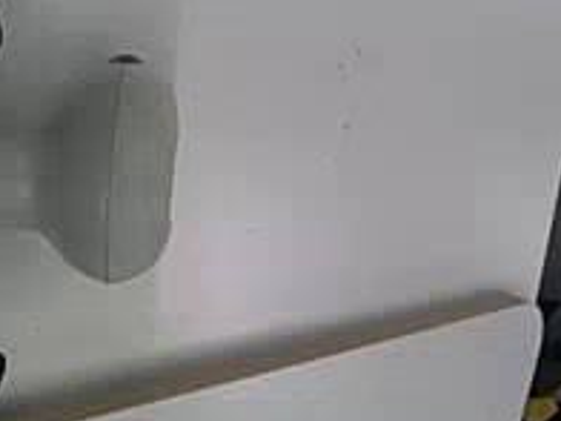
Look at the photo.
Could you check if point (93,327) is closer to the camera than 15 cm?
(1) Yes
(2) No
(2) No
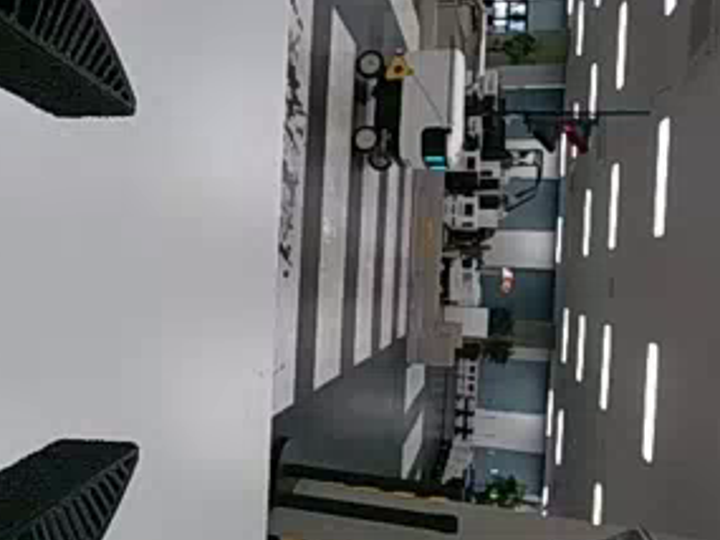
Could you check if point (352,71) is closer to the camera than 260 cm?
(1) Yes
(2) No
(2) No
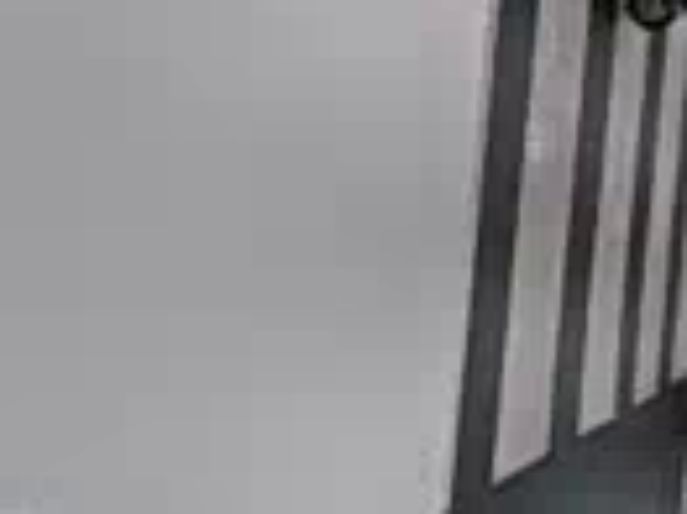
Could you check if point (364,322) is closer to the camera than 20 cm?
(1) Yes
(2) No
(2) No
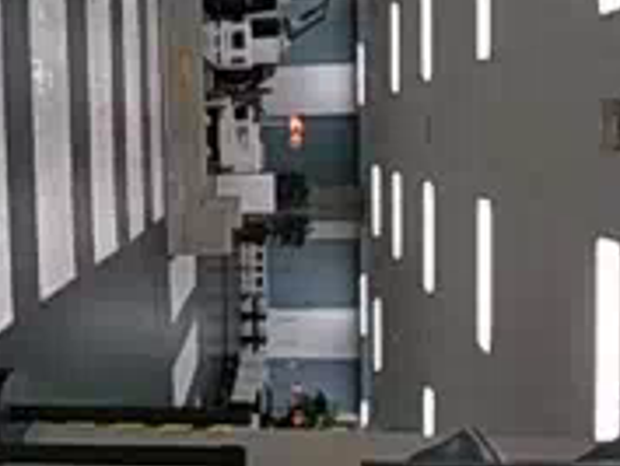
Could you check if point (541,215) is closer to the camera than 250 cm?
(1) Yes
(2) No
(2) No
